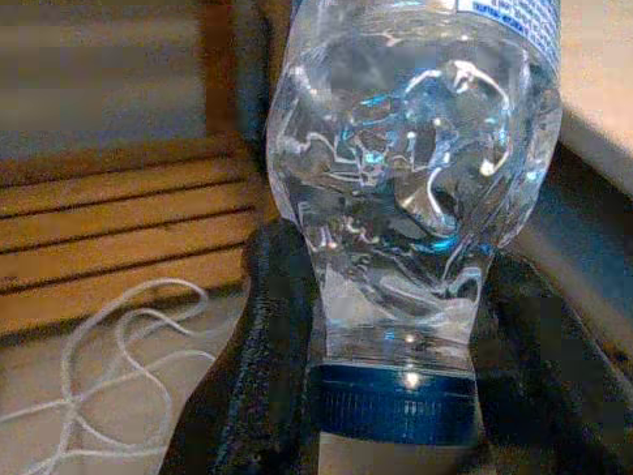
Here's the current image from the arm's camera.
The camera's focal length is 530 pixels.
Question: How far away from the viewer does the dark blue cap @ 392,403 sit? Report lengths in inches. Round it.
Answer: About 3 in.

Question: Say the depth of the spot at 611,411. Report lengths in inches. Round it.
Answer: About 2 in.

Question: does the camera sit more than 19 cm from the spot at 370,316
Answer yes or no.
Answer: No.

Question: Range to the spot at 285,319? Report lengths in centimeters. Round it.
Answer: About 7 cm.

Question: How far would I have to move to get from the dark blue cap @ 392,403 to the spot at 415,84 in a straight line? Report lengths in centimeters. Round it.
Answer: About 5 cm.

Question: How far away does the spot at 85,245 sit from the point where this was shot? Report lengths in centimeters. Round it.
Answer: About 88 cm.

